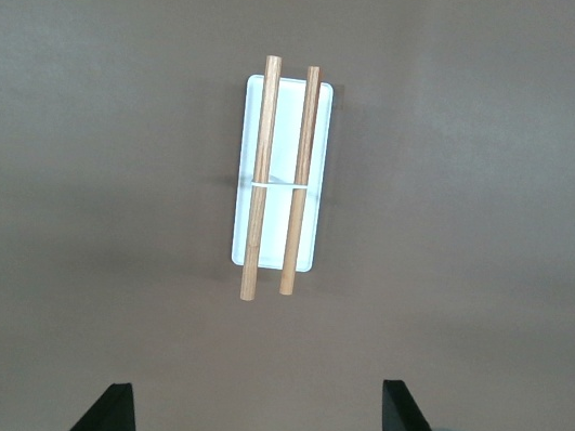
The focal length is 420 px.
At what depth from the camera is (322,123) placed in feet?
1.72

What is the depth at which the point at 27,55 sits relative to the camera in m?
0.51

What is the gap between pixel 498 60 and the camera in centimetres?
52.0

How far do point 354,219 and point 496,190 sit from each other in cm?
18.8

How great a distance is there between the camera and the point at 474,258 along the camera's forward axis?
557 millimetres

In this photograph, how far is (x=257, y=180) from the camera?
410mm

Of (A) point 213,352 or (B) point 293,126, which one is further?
(A) point 213,352

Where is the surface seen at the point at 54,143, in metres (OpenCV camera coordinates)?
(-0.294, -0.091, 0.529)

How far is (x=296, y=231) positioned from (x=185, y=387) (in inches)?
11.94

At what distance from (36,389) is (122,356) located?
13.5cm

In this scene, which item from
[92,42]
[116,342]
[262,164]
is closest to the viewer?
[262,164]

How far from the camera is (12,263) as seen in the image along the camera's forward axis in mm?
551

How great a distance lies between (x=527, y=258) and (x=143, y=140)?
52.6 cm

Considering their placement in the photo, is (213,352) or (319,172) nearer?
(319,172)

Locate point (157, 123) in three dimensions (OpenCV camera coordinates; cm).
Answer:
(-16.2, -11.4, 52.7)

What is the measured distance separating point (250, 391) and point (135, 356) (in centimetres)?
16.7

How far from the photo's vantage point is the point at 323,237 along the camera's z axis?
551 millimetres

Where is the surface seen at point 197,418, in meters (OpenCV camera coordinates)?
(-0.129, 0.291, 0.588)

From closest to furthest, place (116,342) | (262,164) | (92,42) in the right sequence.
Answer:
1. (262,164)
2. (92,42)
3. (116,342)

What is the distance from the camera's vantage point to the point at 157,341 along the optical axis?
0.57 meters

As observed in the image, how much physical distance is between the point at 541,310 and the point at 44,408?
0.71 m

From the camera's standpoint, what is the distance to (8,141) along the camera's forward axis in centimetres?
52.8

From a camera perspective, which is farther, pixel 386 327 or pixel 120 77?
pixel 386 327
